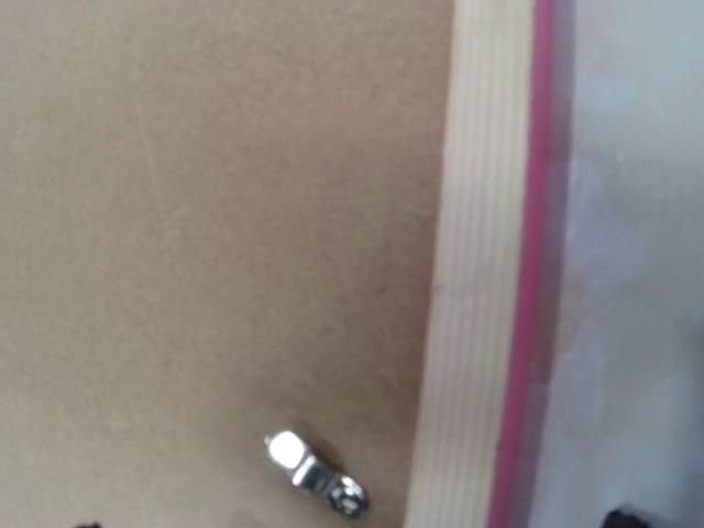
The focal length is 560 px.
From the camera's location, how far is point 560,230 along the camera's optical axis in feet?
0.32

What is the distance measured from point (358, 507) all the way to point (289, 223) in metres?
0.06

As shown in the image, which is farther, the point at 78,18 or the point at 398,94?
the point at 78,18

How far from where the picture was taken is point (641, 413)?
8.9 cm

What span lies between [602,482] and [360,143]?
7.9 centimetres

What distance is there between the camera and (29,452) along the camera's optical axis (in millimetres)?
164

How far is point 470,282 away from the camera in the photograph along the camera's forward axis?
3.64 inches

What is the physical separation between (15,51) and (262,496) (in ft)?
0.54

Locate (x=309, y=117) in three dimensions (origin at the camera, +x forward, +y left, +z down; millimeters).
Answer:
(118, 8, -31)

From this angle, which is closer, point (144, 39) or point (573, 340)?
point (573, 340)

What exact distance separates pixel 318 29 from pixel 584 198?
6.6 centimetres

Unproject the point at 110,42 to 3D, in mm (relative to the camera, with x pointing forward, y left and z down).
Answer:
(148, 68, -64)

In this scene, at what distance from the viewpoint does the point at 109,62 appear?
14.8 cm

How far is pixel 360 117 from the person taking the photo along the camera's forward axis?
112 mm

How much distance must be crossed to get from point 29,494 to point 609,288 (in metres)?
0.18

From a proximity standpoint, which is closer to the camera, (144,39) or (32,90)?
(144,39)

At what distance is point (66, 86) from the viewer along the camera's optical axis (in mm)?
157

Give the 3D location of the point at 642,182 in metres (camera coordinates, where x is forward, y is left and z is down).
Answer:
(0.091, -0.052, -0.014)

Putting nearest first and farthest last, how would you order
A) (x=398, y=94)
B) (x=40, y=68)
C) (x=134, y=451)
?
(x=398, y=94), (x=134, y=451), (x=40, y=68)

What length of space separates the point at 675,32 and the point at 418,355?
77mm

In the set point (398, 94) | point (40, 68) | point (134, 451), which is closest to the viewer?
point (398, 94)

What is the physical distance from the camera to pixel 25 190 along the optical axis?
6.48 inches

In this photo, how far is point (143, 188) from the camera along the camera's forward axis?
14.0cm
